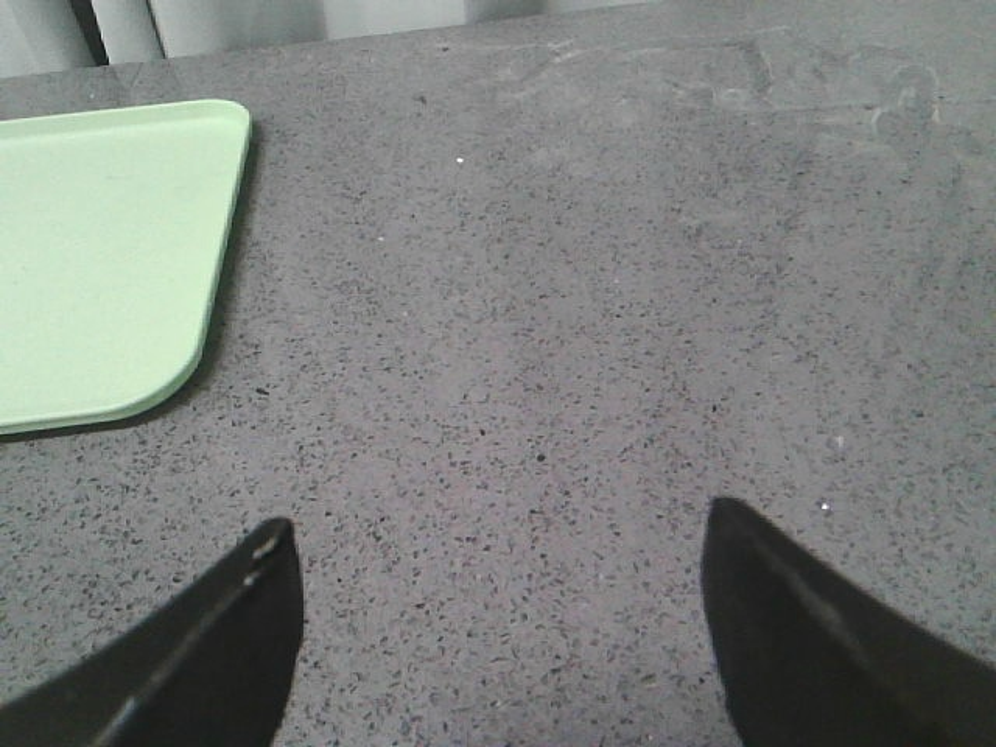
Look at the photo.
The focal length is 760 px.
[request] Sideways move to line up with the light-green tray at (115,195), please.
A) right: 0.221 m
B) left: 0.221 m
[reply] B
[request] Please estimate how far the light-green tray at (115,195) lies ahead of the gripper tips along its pointing axis.
A) 0.121 m
B) 0.172 m
C) 0.346 m
D) 0.244 m
[reply] C
